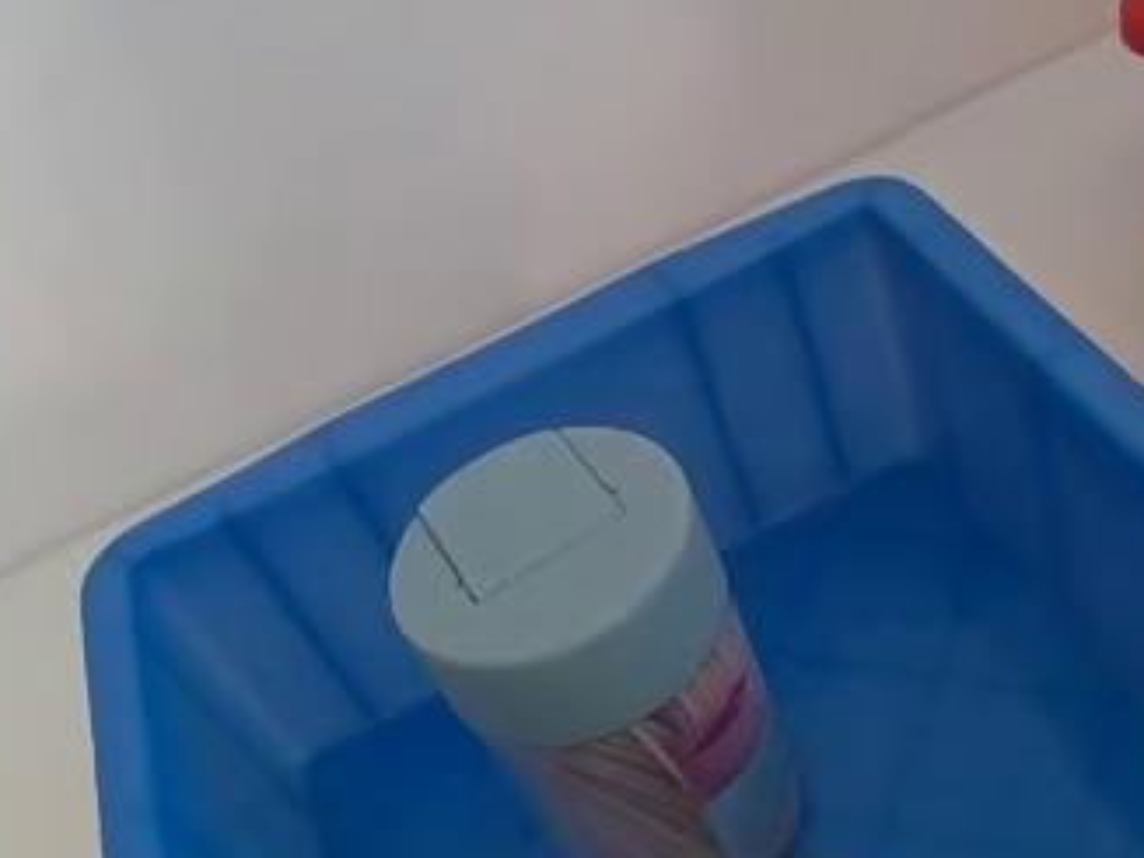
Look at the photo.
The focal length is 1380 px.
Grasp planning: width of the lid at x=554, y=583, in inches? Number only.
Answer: 1.7
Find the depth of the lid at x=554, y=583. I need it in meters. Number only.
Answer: 0.198
